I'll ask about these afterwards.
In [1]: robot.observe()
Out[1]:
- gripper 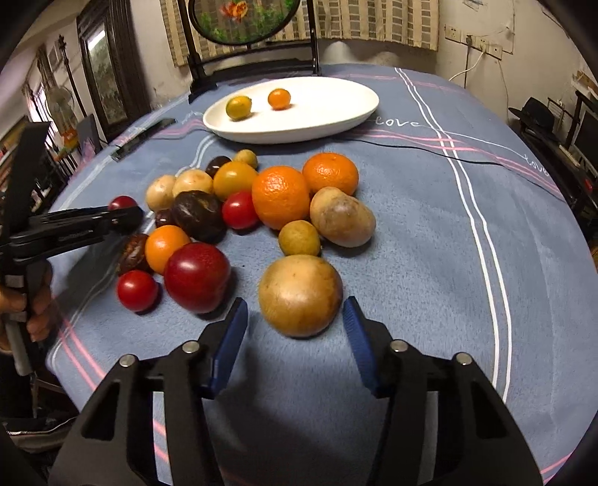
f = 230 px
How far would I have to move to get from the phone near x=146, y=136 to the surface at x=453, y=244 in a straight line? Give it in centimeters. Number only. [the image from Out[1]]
53.3

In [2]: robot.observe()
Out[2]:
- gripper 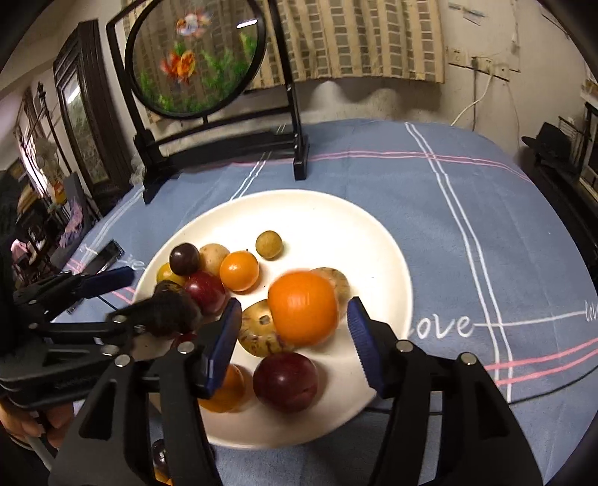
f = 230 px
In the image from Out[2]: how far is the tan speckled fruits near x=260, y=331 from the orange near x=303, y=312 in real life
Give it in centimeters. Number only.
4.1

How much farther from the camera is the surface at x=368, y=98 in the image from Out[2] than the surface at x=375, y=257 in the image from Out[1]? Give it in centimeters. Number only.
65.2

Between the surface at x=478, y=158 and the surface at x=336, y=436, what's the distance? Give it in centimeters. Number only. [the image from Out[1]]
29.9

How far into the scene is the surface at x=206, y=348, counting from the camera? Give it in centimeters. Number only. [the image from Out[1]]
7.6

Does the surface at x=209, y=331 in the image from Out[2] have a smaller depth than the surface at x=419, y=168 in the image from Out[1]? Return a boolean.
True

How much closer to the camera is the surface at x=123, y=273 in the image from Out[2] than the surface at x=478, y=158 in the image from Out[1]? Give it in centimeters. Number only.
4.0

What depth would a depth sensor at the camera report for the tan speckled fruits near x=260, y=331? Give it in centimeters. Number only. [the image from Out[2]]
14.4

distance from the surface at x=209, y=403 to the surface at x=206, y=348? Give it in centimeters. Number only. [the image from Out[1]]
5.1

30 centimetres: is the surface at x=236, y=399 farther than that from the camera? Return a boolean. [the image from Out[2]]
False

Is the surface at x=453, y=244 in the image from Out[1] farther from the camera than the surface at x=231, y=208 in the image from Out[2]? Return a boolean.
False

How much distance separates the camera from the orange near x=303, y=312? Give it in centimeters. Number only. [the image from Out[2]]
12.2

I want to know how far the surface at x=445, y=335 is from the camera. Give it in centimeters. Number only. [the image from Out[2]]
14.0

